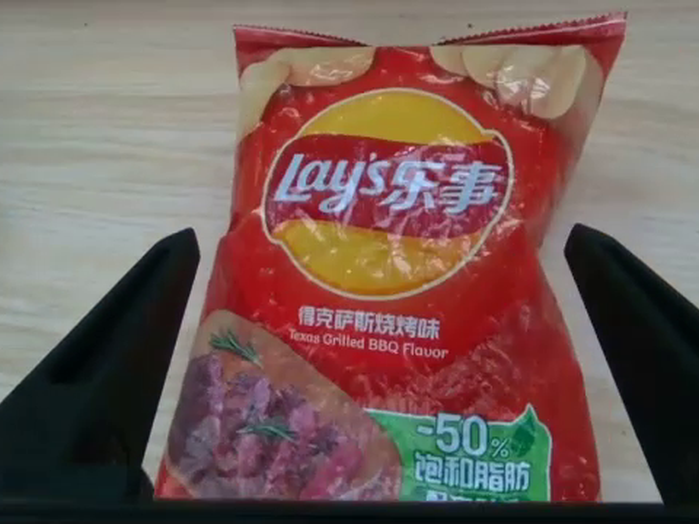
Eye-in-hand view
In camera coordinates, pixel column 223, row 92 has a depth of 11.3 in.
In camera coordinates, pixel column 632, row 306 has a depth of 3.6 in.
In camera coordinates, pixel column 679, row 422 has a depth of 3.1 in.
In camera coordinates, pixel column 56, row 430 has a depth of 2.6 in.
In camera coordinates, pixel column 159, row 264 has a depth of 4.0 in.
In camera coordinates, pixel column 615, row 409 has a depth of 7.1 in.
